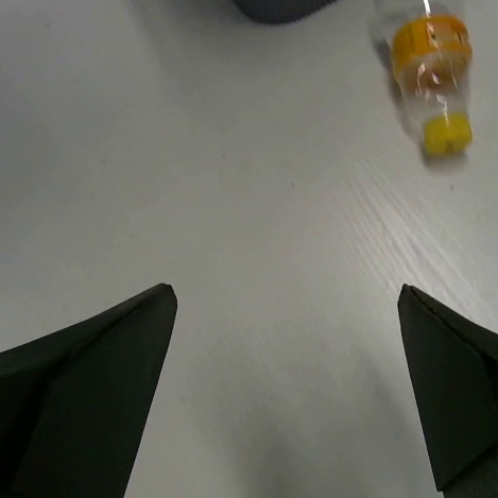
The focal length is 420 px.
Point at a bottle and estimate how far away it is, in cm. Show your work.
Location: (423, 30)
Edge pixels: (393, 75), (469, 60)
Apparent size = √((469 - 393)² + (75 - 60)²) = 77 px
Physical size ≈ 5.4 cm
Distance = focal length · physical size / apparent size = 420 · 5.4 / 77 = 29.5 cm
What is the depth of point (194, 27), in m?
0.404
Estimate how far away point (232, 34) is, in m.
0.391
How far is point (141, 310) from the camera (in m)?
0.121
